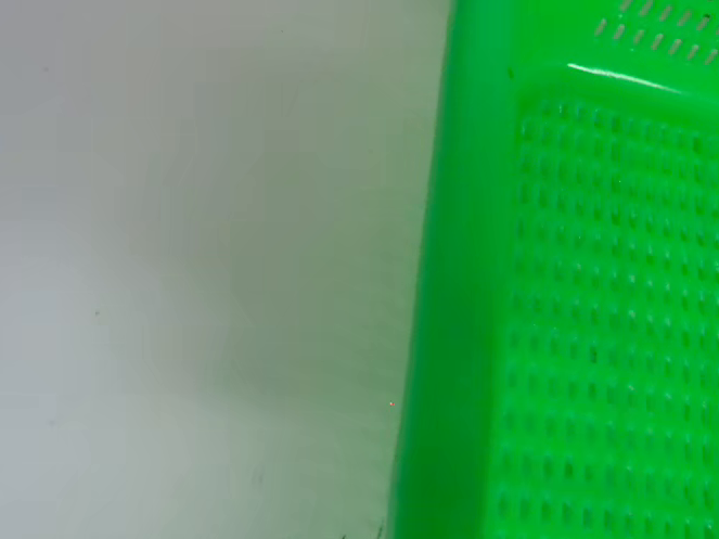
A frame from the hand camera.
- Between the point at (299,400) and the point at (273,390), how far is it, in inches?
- about 0.3 in
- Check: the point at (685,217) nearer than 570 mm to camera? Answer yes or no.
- yes
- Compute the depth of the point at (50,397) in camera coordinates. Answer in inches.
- about 8.3 in
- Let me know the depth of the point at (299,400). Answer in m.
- about 0.222 m
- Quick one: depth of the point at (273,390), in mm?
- about 222 mm
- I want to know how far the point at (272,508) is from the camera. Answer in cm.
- about 21.3 cm
